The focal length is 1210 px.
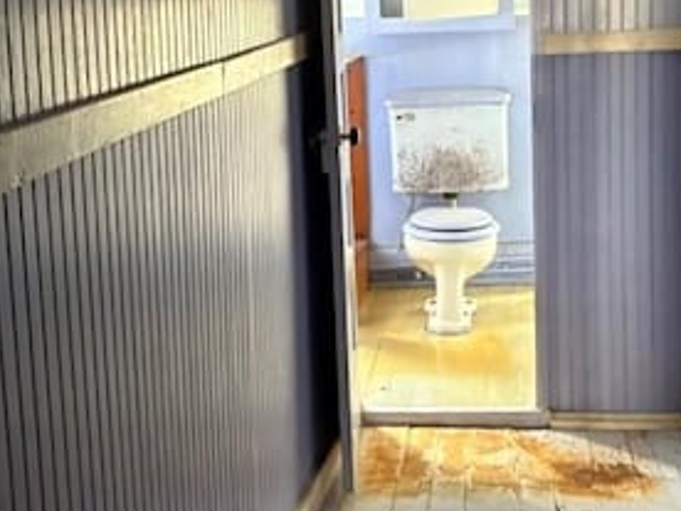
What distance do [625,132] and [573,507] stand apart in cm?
110

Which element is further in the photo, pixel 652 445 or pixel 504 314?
pixel 504 314

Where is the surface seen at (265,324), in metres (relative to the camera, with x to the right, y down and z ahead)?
(-0.16, 0.15, 2.68)

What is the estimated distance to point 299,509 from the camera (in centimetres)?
304

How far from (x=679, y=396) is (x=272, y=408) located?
1.51m

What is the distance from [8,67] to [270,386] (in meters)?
1.50

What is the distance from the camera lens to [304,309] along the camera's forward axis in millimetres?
3140

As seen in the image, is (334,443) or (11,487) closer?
(11,487)

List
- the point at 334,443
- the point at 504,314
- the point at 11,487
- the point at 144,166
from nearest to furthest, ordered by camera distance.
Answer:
the point at 11,487 → the point at 144,166 → the point at 334,443 → the point at 504,314

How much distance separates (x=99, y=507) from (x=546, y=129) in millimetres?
2236

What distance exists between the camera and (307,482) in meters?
3.15

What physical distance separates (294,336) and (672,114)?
1328 millimetres

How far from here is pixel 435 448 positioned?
142 inches

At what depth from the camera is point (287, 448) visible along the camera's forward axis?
2909mm

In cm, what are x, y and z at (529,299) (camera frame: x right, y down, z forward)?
(78, 18, 496)

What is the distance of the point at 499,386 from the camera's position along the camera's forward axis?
3978 millimetres

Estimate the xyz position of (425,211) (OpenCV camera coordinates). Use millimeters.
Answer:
(334, -174, 4709)

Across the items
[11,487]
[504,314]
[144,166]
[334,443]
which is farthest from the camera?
[504,314]

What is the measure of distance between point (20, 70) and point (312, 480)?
2.03 meters

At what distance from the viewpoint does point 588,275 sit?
3.65 metres

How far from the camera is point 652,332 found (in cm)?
365

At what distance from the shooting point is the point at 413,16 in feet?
16.2

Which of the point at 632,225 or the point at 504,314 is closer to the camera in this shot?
the point at 632,225
